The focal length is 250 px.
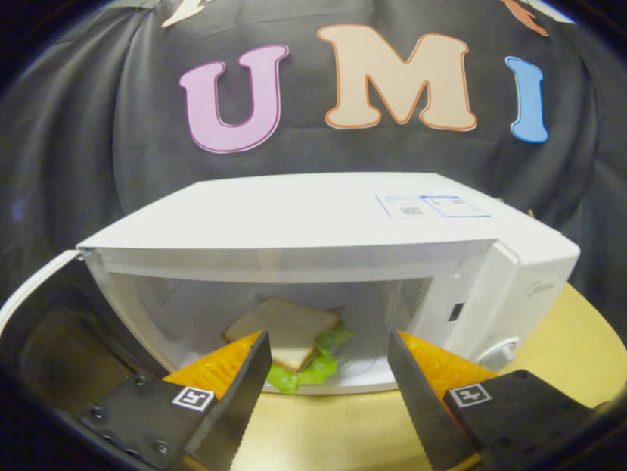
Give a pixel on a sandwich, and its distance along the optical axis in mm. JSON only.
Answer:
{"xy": [290, 335], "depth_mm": 258}

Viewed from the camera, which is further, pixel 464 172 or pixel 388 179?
pixel 464 172

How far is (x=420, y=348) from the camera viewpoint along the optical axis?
0.357 feet

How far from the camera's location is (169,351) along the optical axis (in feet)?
0.735

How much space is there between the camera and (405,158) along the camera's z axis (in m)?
0.500

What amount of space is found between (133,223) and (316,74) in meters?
0.486

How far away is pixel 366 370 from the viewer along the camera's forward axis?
0.794 feet

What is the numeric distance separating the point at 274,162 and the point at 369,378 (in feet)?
1.687

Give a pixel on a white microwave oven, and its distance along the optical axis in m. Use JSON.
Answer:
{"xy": [328, 222], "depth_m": 0.168}

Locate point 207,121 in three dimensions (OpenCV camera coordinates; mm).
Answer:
(-268, -321, 503)

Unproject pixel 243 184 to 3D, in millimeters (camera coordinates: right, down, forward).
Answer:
(-101, -83, 332)

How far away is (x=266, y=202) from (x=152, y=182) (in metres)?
0.591

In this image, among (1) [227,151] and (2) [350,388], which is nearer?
(2) [350,388]

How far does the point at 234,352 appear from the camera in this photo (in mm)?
115

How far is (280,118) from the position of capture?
48.6 centimetres

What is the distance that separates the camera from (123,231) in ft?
0.580

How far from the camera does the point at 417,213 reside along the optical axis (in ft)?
0.581

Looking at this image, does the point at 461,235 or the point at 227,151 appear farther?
the point at 227,151

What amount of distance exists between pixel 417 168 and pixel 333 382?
0.510 meters
